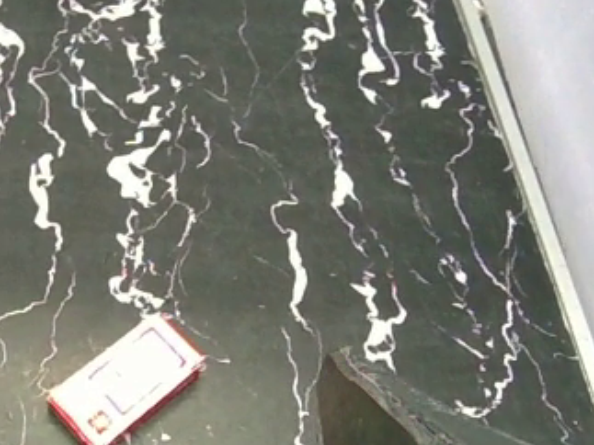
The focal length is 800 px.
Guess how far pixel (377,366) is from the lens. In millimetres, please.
about 430 millimetres
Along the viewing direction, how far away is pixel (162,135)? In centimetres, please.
about 48.6 centimetres
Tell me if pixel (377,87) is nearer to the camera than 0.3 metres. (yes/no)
no
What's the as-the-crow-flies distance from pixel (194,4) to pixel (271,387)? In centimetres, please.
about 28.3 centimetres
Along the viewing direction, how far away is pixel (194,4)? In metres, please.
about 0.557 metres
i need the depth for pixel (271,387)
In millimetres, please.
about 410 millimetres
